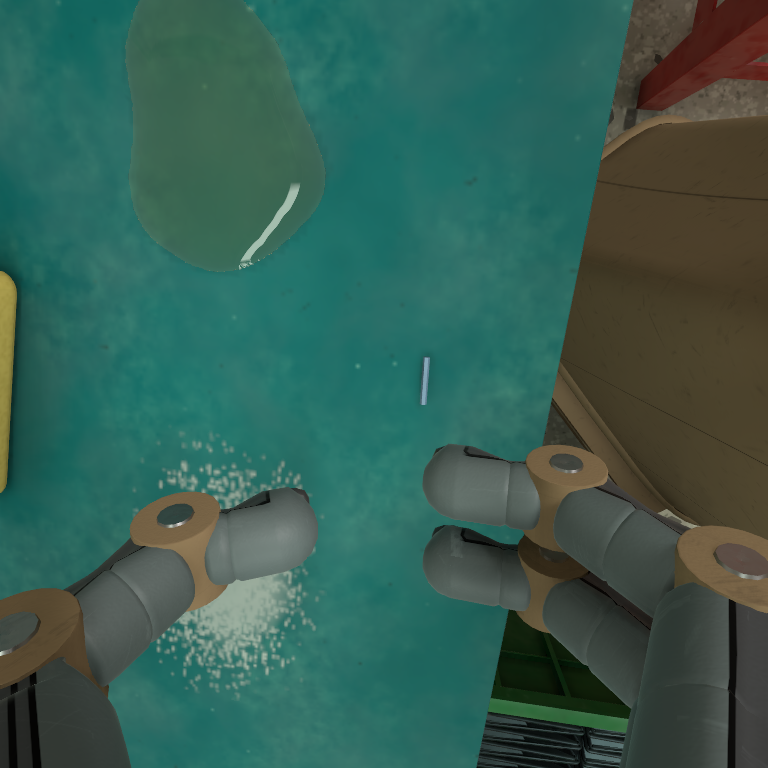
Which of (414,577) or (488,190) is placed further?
(414,577)

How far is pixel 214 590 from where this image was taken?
0.095 meters

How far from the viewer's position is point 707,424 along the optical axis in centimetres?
35.8

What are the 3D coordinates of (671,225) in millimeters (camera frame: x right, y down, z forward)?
(229, -126, 414)

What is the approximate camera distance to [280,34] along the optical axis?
0.171 m

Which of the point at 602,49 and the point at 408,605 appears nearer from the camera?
the point at 602,49

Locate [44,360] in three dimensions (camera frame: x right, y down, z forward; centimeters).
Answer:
(-13.3, -0.9, 20.3)

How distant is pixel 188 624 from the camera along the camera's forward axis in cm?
22.8

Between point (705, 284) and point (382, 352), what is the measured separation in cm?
24.0

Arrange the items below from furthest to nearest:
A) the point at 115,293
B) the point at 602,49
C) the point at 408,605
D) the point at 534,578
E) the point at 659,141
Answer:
the point at 659,141, the point at 408,605, the point at 115,293, the point at 602,49, the point at 534,578

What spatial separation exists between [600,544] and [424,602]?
0.156 meters

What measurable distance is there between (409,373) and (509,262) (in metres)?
0.053

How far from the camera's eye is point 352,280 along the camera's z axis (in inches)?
7.41

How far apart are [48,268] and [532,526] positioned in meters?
0.196

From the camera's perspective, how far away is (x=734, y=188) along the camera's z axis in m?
0.395

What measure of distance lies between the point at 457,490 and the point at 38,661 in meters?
0.064

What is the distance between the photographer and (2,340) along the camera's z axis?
0.194 metres

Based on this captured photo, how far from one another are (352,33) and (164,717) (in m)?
0.293

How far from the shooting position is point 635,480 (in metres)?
0.732

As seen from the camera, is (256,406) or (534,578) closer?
(534,578)

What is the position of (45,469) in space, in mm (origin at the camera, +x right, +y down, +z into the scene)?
(-140, 35, 215)

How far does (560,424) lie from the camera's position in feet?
3.168

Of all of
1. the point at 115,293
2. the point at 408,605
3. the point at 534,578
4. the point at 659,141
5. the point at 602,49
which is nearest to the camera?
the point at 534,578
